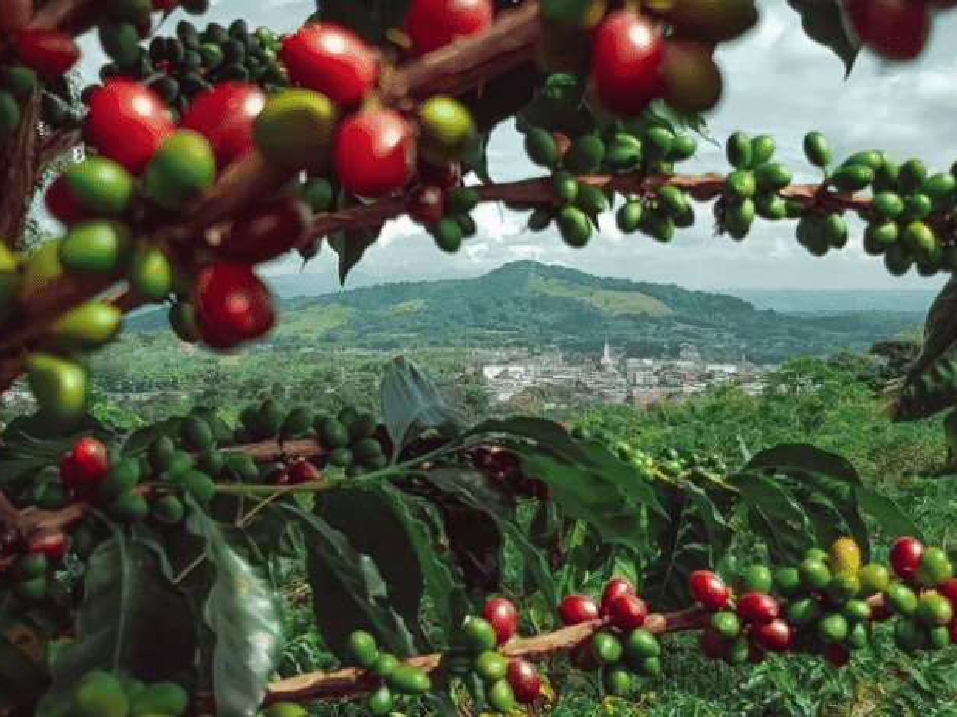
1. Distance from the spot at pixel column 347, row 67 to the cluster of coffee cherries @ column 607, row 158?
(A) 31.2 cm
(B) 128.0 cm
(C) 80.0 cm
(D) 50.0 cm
A
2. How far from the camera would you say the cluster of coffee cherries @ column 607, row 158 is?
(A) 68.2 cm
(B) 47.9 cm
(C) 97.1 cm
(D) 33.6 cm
A
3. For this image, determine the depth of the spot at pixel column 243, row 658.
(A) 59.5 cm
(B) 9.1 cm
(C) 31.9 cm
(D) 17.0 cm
A
